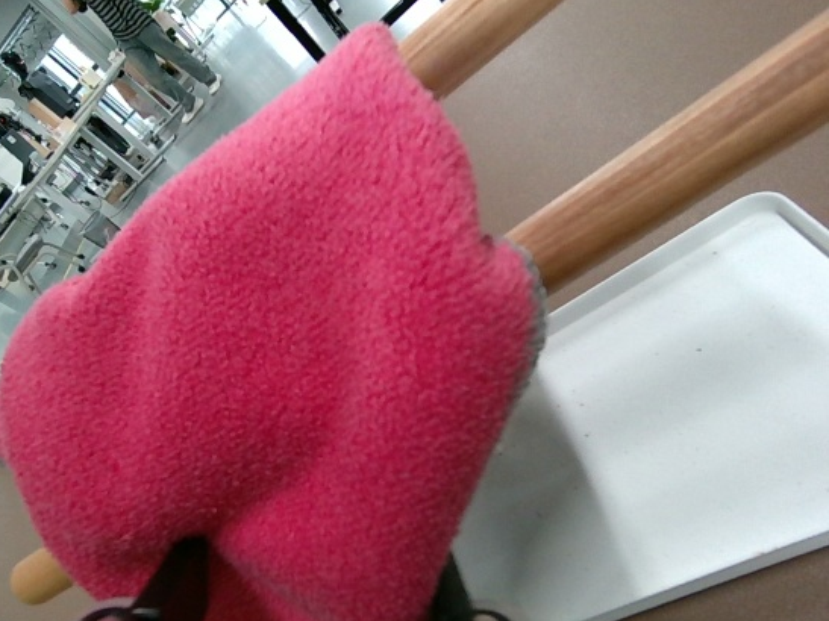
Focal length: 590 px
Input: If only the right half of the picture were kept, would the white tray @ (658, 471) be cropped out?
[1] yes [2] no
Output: 2
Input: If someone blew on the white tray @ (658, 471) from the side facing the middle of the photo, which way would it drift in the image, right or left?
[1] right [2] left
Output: 1
